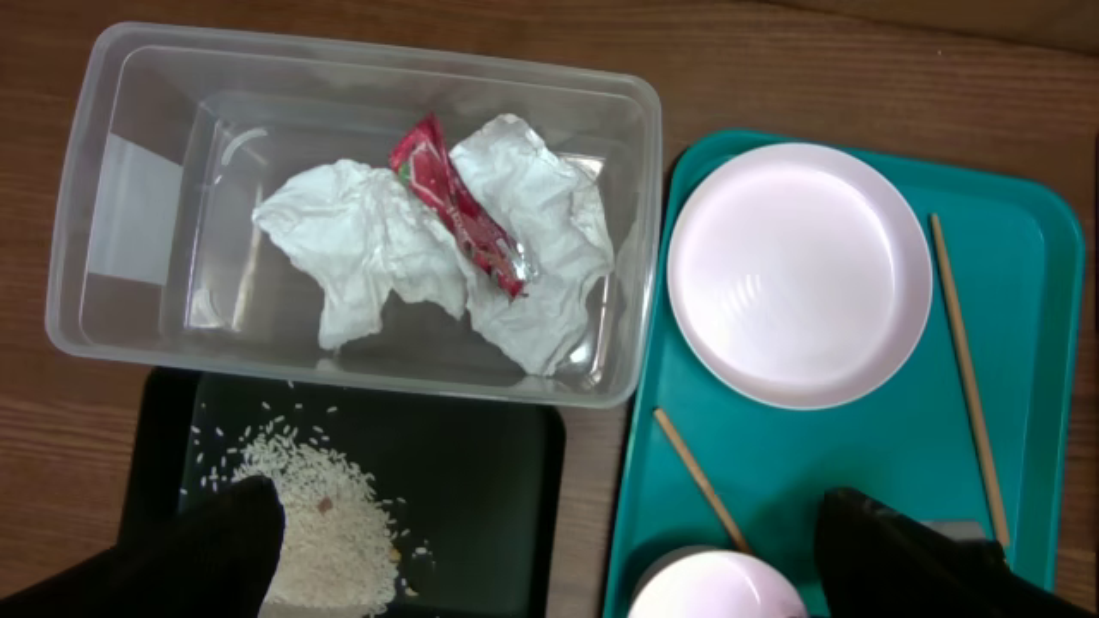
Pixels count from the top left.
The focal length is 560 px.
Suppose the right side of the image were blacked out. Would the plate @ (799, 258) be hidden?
Yes.
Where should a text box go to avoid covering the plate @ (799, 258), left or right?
Left.
